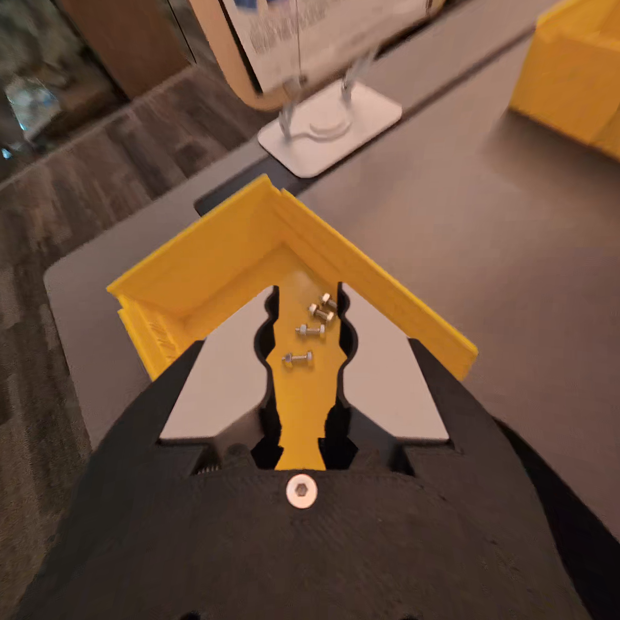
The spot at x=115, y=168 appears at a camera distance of 175.3 centimetres.
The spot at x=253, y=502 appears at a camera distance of 4.9 centimetres.
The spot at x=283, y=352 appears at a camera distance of 32.0 centimetres.
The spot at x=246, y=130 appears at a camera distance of 166.8 centimetres.
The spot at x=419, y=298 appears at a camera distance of 32.2 centimetres.
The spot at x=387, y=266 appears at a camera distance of 34.5 centimetres.
